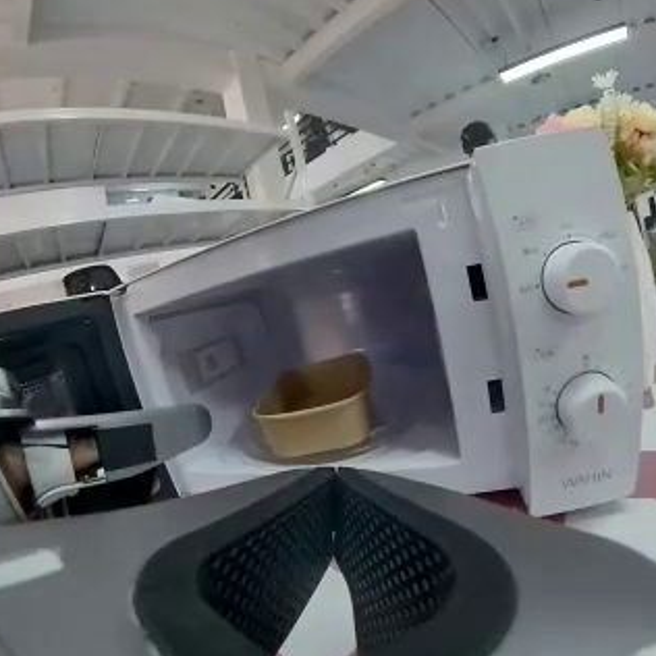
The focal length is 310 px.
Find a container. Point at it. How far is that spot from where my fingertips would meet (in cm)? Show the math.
Where the fingertips would meet: at (320, 468), depth ≈ 10.7 cm
Container: at (322, 426), depth ≈ 26.1 cm
Ahead = object depth − fingertip depth = 26.1 − 10.7 = 15.4 cm
Right of the fingertips ≈ -0.8 cm
Down from the fingertips ≈ 3.8 cm
Total distance = √(ahead² + right² + down²) = √(15.4² + (-0.8)² + 3.8²) = 15.9 cm
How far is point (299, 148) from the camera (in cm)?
160.3
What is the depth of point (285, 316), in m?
0.534
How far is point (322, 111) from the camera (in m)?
2.689
